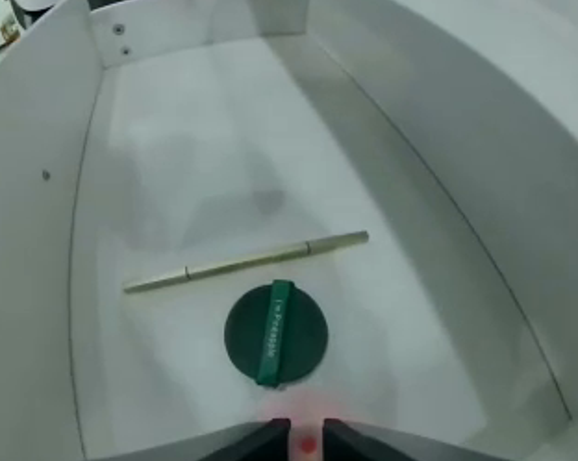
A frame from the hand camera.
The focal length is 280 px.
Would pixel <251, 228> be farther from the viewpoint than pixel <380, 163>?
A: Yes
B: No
B
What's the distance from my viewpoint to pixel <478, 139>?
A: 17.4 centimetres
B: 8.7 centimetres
A
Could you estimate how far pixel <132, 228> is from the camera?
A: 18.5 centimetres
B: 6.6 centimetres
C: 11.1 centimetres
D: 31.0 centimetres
A
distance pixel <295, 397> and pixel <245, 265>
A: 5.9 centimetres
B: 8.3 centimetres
B
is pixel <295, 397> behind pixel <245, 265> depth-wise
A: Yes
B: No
B
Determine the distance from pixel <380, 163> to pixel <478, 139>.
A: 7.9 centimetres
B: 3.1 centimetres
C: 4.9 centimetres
A
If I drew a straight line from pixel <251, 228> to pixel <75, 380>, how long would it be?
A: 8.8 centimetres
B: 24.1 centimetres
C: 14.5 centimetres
C
